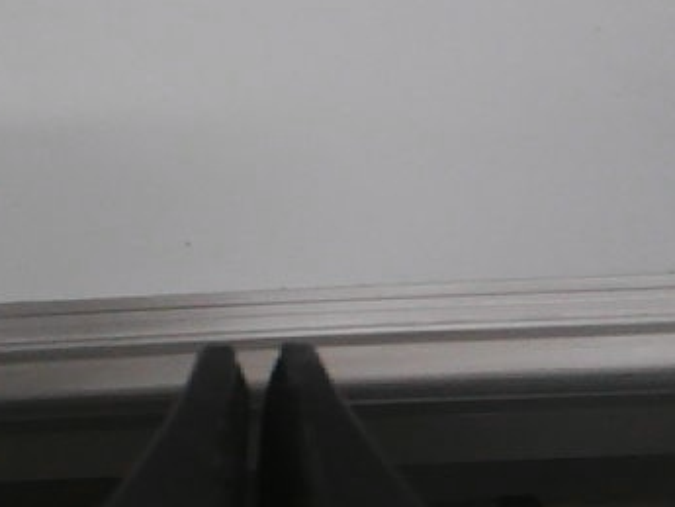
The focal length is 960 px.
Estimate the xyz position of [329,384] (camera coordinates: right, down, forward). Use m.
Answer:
(-0.001, 0.013, 0.102)

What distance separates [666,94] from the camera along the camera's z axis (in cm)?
19.2

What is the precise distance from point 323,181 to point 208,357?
8.4cm

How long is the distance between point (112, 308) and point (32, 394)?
0.070 feet

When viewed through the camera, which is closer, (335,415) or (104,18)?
(335,415)

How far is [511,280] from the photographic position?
0.190m

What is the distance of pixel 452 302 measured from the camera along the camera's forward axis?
0.189m

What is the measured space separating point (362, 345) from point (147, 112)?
6.2cm

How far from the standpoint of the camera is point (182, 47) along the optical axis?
7.42 inches

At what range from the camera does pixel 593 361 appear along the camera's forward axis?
18.7 cm

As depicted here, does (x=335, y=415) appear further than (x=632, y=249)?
No

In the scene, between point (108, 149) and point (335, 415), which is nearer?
point (335, 415)

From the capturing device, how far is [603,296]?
190 millimetres

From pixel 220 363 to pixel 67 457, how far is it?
0.323ft

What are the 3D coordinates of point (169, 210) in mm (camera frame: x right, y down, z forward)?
(-33, -8, 187)

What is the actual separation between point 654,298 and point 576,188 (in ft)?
0.081

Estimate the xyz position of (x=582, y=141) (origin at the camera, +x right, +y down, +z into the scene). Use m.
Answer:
(0.047, -0.022, 0.191)

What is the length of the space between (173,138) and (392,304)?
5.4cm

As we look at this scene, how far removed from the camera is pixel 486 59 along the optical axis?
0.191 m

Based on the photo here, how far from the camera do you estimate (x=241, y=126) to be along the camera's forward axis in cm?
18.8

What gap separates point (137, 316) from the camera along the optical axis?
0.610 feet
